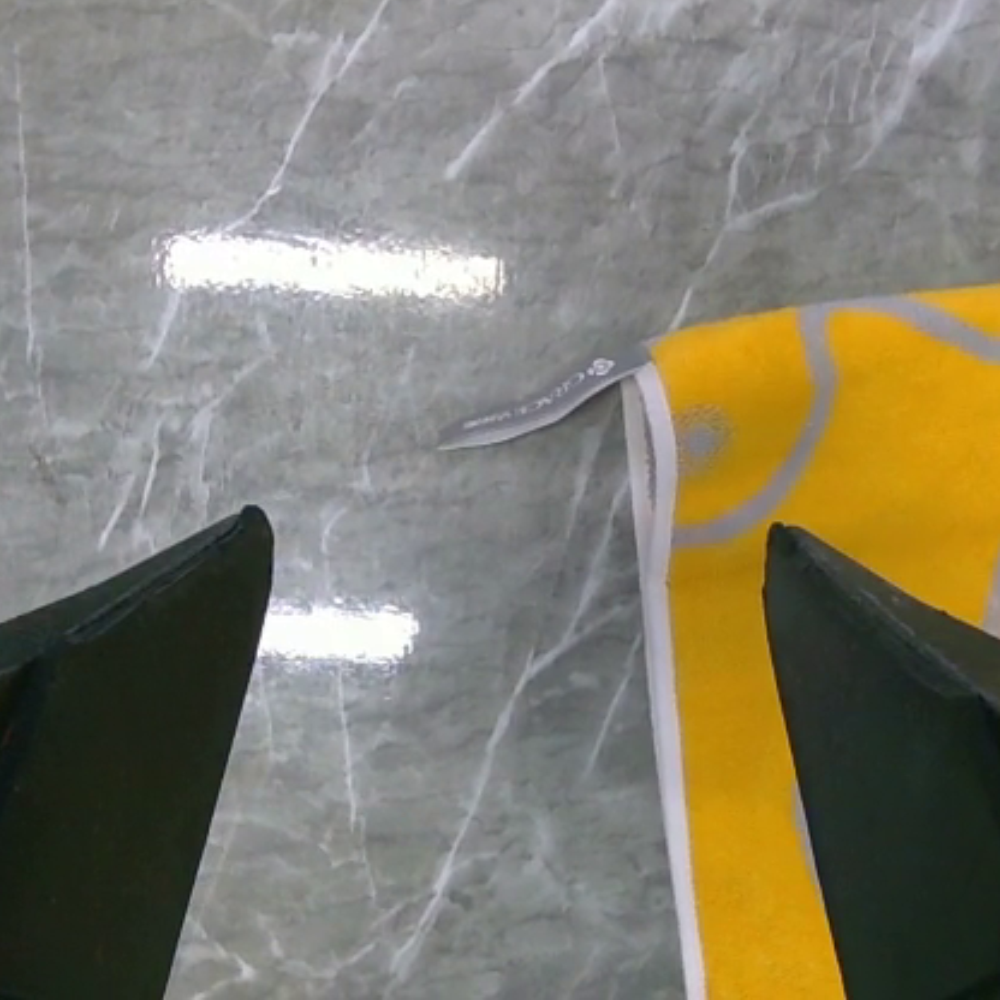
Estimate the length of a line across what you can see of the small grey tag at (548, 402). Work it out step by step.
Physical size ≈ 6.4 cm
Endpoints: (452, 449), (647, 354)
Apparent size = √((647 - 452)² + (449 - 354)²) = 217 px
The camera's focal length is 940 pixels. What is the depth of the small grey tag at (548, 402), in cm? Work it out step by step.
Depth = focal length · physical size / apparent size = 940 · 6.4 / 217 = 27.7 cm
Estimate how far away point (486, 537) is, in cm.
28.3
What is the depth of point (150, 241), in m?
0.272
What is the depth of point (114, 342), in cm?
27.4
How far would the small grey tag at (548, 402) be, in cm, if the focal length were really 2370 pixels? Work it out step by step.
Depth = focal length · physical size / apparent size = 2370 · 6.4 / 217 = 69.9 cm
